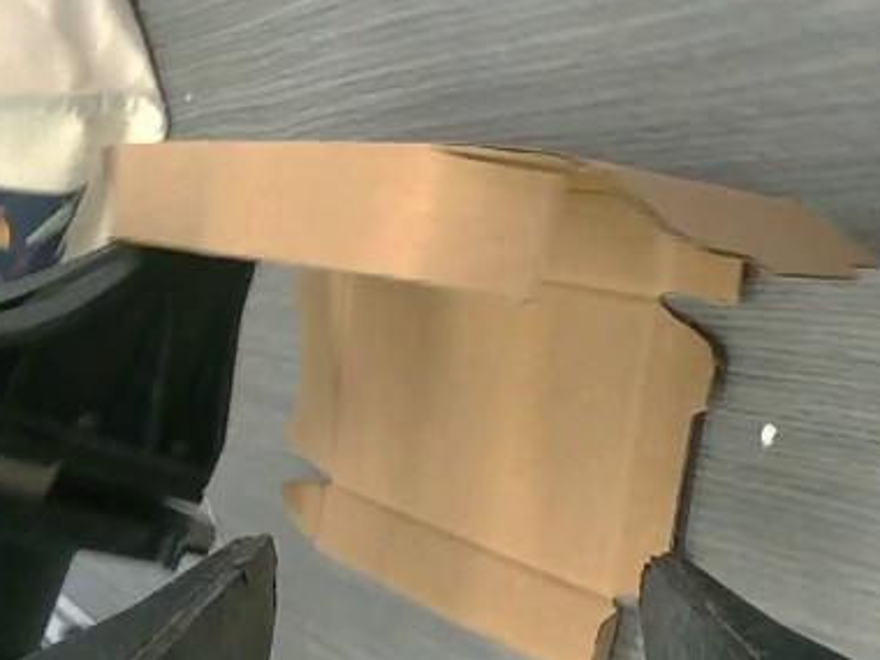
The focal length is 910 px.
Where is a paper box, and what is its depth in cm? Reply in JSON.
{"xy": [501, 394], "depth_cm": 26.9}
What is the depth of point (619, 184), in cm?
15.9
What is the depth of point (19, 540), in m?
0.204
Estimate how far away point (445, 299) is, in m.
0.284
